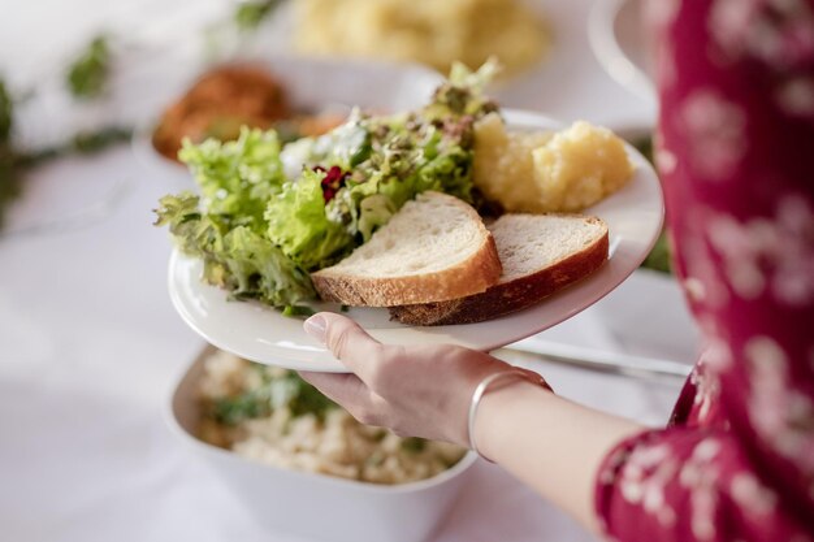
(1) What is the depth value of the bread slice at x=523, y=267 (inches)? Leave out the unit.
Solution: 29.7
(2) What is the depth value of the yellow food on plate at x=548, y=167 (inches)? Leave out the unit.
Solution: 32.0
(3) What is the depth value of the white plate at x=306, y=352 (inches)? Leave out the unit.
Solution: 28.8
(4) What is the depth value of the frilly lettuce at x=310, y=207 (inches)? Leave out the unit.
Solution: 30.6
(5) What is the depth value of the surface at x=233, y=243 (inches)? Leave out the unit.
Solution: 30.7
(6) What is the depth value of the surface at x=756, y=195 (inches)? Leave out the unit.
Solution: 21.1
